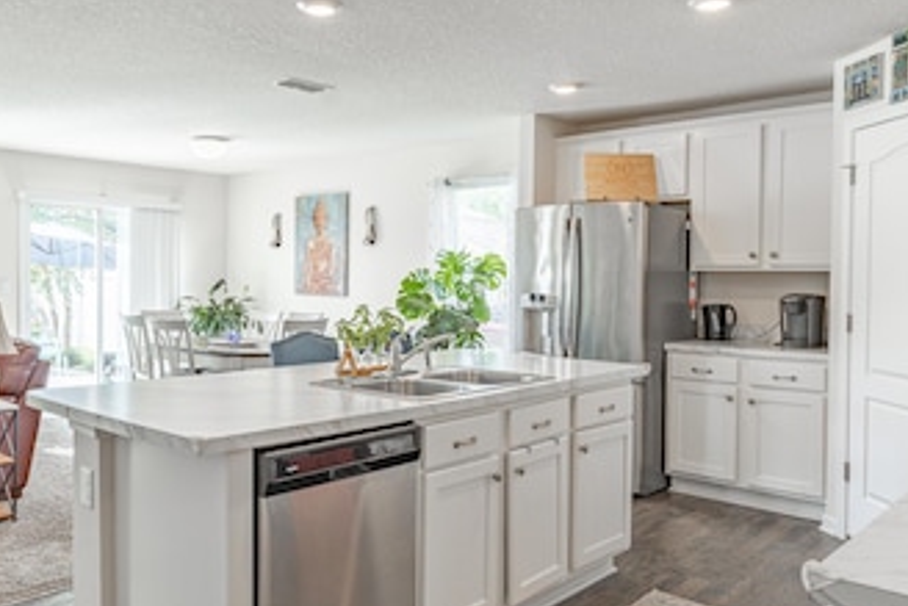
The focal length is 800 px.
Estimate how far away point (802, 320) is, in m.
4.602
